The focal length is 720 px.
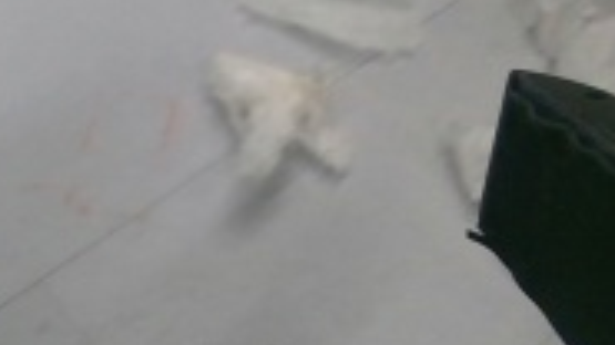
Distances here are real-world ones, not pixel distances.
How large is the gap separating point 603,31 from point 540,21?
2.0 cm

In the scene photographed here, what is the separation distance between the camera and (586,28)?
248 millimetres

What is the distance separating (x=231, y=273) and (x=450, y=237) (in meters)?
0.06

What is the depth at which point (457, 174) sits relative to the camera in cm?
21.8

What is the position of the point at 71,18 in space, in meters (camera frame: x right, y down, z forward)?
(-0.077, -0.050, 0.226)

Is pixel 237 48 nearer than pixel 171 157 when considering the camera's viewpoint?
No

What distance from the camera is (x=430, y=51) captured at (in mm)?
243

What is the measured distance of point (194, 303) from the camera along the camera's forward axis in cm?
18.1

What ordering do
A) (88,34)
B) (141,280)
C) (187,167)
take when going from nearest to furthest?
(141,280), (187,167), (88,34)

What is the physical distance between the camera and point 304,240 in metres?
0.20

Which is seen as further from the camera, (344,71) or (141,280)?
(344,71)

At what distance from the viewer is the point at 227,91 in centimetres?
21.6

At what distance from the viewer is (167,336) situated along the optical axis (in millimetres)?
175

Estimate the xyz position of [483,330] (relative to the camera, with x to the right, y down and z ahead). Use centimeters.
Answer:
(4.3, 4.0, 19.2)

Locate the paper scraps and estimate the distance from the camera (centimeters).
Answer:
(274, 111), 20.9 centimeters

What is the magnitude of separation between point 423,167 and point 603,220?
126mm

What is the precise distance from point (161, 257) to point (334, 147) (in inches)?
2.39

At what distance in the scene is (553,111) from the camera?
0.324 ft
